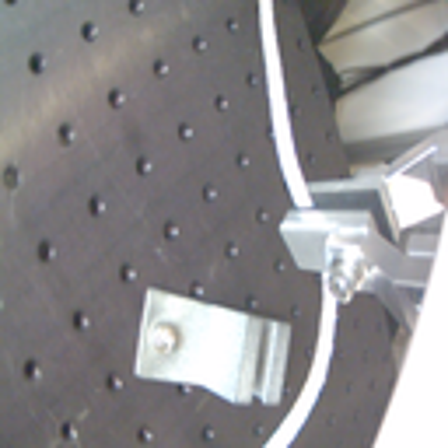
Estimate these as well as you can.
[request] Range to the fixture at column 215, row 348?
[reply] About 164 millimetres.
